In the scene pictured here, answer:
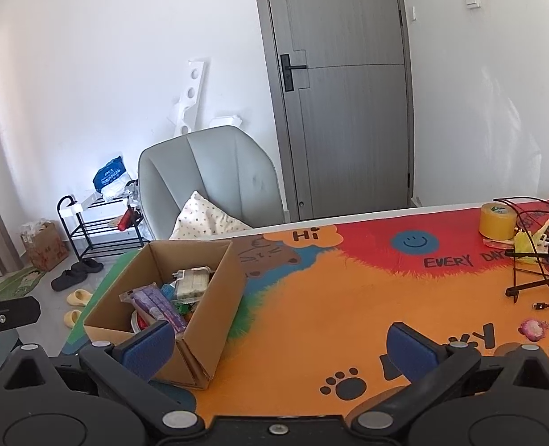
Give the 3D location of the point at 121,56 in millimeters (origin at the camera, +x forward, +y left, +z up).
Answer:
(1759, 960, 1062)

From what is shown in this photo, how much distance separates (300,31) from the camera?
171.3cm

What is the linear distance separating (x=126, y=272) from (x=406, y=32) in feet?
6.561

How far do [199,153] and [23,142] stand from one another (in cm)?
195.4

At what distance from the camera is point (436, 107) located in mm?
1529

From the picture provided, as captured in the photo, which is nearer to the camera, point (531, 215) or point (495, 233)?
point (495, 233)

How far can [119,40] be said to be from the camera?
171.1cm

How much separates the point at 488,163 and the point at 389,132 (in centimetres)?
92.6

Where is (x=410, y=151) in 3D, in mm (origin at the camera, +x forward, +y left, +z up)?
(2022, -884, 475)

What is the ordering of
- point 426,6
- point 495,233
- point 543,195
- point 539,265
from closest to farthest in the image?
point 539,265, point 495,233, point 543,195, point 426,6

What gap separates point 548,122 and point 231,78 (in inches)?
65.15

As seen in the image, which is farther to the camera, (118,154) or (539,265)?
(118,154)

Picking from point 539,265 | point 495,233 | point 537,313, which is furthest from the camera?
point 495,233

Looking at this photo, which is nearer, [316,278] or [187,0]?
[316,278]

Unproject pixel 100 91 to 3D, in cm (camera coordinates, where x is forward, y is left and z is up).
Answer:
(185.4, 113.6, 88.0)

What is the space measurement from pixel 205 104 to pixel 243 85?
0.832 ft

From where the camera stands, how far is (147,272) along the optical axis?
50.8 cm

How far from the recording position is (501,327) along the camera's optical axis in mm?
365

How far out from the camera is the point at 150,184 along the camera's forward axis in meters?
0.967

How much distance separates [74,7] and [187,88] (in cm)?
107.4

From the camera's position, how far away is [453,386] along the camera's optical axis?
6.4 cm

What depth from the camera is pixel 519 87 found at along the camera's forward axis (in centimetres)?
81.0

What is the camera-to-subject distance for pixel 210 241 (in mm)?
494
